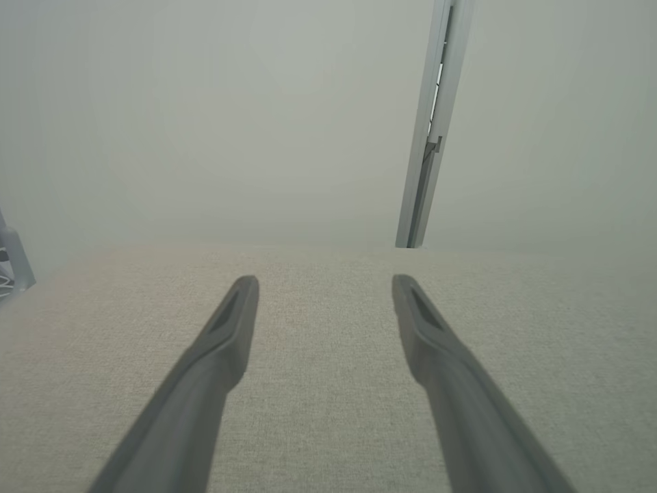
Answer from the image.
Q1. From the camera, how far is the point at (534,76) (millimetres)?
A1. about 657 millimetres

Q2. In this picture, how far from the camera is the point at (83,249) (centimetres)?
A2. about 82.1 centimetres

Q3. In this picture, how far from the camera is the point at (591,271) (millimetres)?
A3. about 467 millimetres

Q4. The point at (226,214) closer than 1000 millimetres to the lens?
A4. yes

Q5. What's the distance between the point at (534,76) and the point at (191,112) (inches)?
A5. about 27.5 inches

